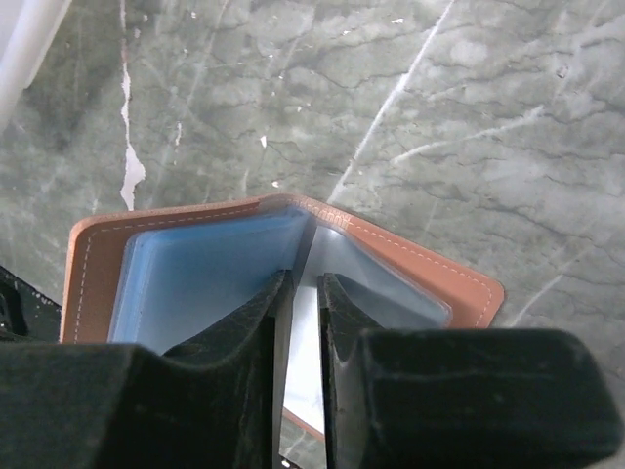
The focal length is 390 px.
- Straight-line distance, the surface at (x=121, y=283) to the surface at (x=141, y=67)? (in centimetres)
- ~11.4 centimetres
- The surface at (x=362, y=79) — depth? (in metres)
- ~0.128 metres
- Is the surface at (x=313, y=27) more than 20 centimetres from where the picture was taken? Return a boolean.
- False
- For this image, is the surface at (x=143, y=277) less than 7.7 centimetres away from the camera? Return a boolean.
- False
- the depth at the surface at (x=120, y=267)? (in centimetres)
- ~10.9 centimetres
